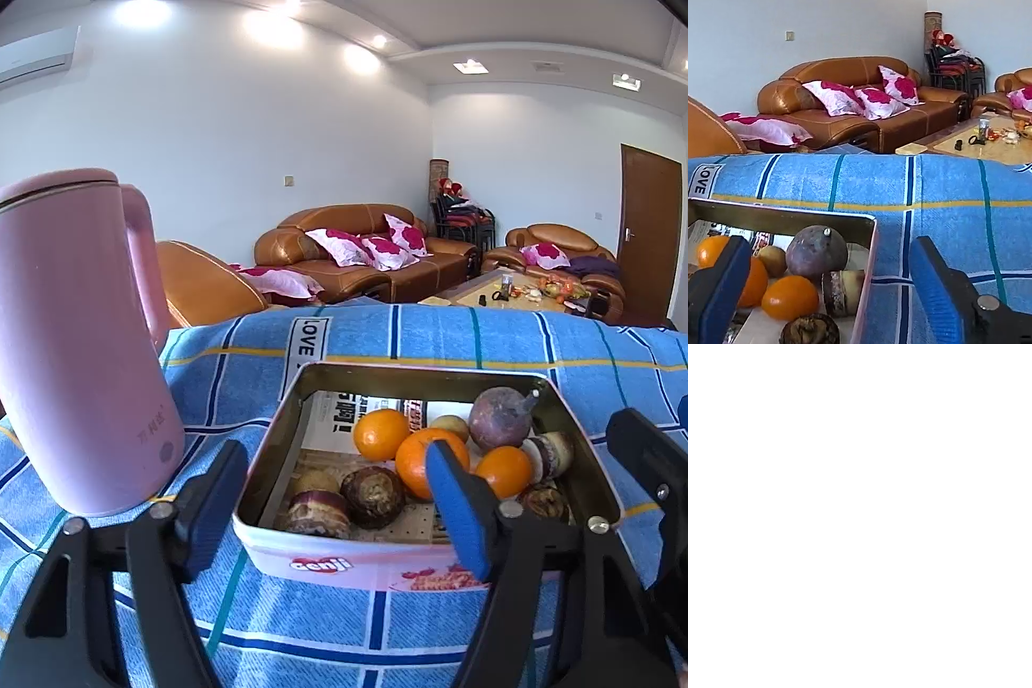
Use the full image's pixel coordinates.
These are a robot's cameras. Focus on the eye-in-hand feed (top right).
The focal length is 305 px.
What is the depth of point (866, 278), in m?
0.182
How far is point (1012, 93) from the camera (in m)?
2.903
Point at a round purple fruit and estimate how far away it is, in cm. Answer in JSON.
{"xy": [817, 255], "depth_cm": 22.0}
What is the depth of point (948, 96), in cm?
313.3
